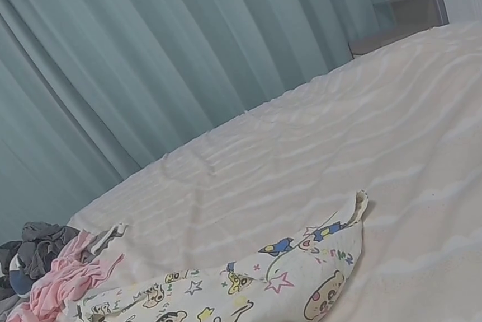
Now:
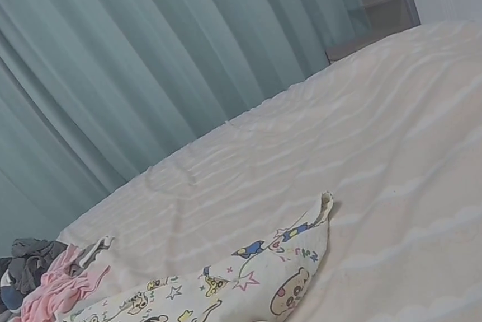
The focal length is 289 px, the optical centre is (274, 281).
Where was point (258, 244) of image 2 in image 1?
[287, 242]
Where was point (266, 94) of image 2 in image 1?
[287, 86]
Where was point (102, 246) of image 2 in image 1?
[115, 233]
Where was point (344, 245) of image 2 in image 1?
[380, 248]
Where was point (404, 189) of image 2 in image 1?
[443, 193]
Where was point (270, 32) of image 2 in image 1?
[294, 23]
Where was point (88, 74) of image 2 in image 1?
[105, 58]
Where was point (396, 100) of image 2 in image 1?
[431, 99]
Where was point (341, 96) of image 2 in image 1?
[370, 91]
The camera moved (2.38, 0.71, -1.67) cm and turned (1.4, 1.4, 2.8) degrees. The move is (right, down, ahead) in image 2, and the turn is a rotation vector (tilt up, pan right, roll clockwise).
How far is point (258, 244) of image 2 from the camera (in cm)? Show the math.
Same point in image 1: (287, 242)
Lens distortion: small
Without the rotation = (287, 242) rotated by (-1.4, -1.4, -2.8) degrees = (278, 249)
Disparity in x = 278 - 258 = 20 px
Pixels from centre = 278 - 274 = 4 px
Depth = (focal length × move right - pixels from centre × move ahead) / disparity = (289 × 2.38 - 4 × (-1.67)) / 20 = (687.82 - (-6.68)) / 20 = 694.5 / 20 = 34.7 cm
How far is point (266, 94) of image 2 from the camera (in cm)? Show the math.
Same point in image 1: (287, 86)
Lens distortion: too large to triangulate
Depth by eye ≈ 125.3 cm
